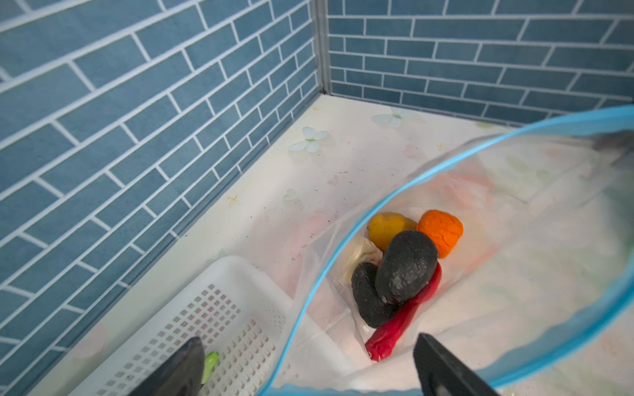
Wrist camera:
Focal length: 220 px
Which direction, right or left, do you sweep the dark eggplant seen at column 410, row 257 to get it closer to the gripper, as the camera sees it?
left
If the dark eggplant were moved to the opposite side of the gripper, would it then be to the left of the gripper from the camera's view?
yes
